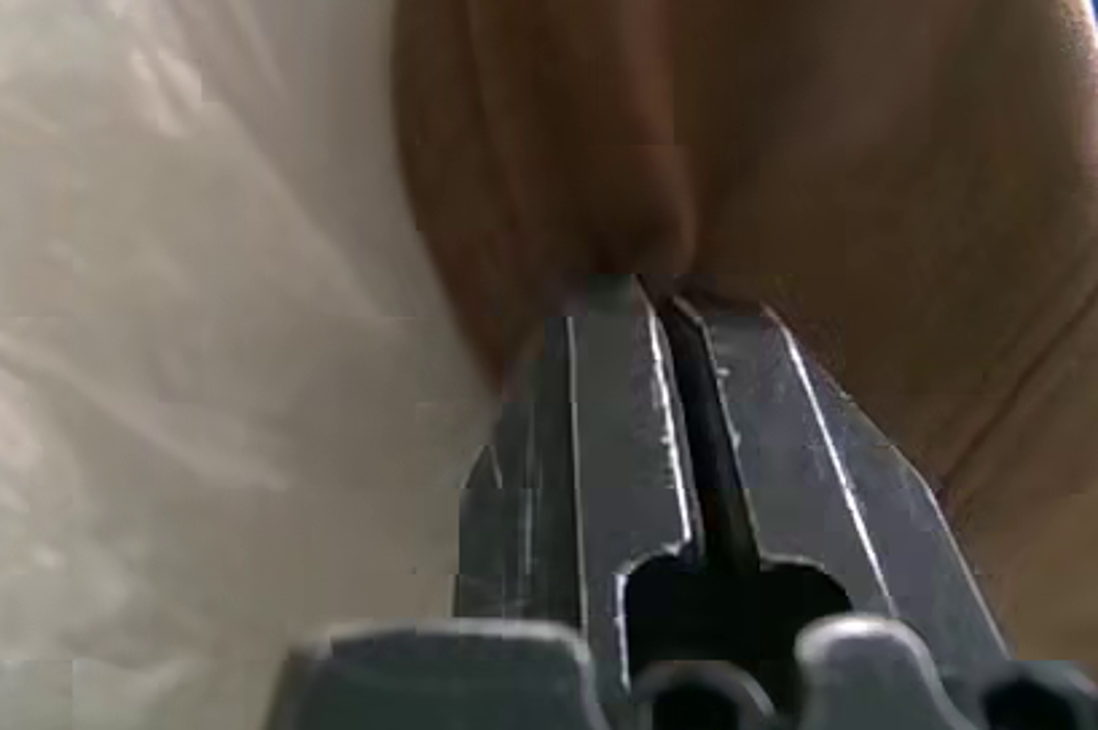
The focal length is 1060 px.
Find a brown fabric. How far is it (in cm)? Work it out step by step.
Location: (744, 33)
Endpoints: (472, 337), (1086, 9)
Size in pixels = √((1086 − 472)² + (337 − 9)²) = 696 px
Real size ≈ 6.8 cm
Distance = focal length × real size / size in pixels = 1060 × 6.8 / 696 = 10.4 cm
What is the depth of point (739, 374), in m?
0.077
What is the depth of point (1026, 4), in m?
0.099
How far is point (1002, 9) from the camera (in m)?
0.098
